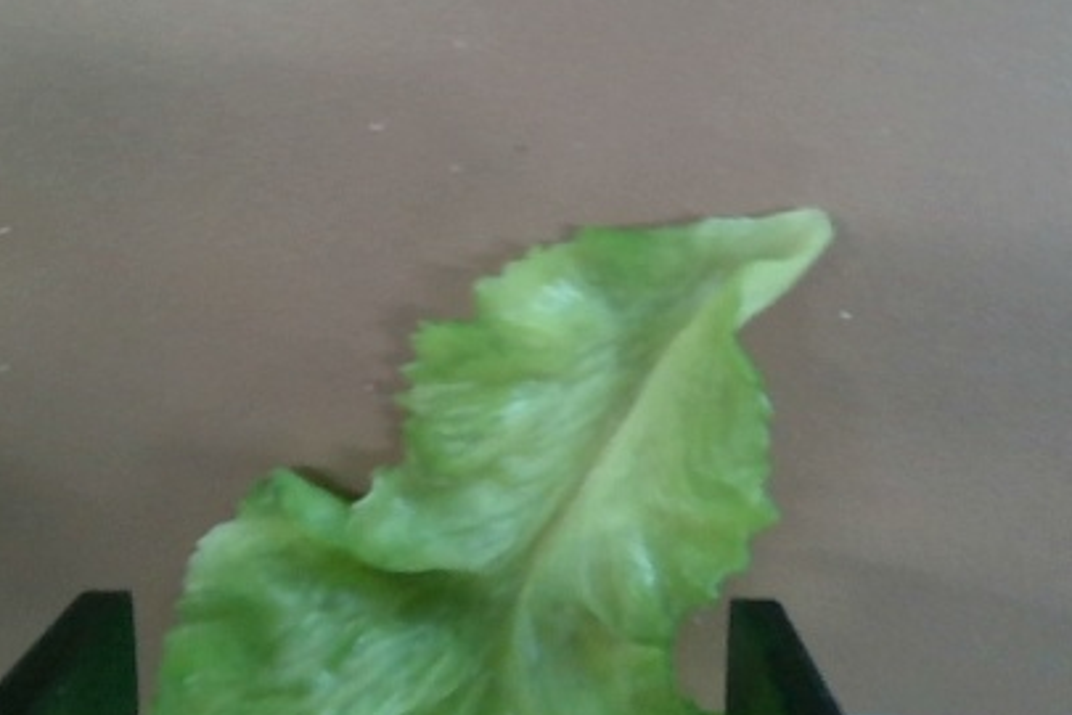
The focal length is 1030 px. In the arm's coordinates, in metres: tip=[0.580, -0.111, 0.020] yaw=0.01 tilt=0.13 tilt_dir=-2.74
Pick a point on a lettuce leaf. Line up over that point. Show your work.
Lettuce leaf: pixel (422, 673)
Where the gripper would land: (449, 590)
Offset right in the picture ≈ -0.004 m
Offset up in the picture ≈ -0.015 m
Picture right, in the arm's axes = (cos(yaw), sin(yaw)) = (cos(0.01), sin(0.01)) = (1.000, 0.010)
Picture up, in the arm's axes = (-sin(yaw), cos(yaw)) = (-0.010, 1.000)
Move = offset right × picture right + offset up × picture up = -0.004 × (1.000, 0.010) + (-0.015) × (-0.010, 1.000) = (-0.004, -0.015) m
New position = tip + move = (0.580, -0.111) + (-0.004, -0.015) = (0.576, -0.126) m
Length of the move = √((-0.004)² + (-0.015)²) = 0.016 m
Already lined up (within 0.02 m)? 0.016 < 0.02, so yes
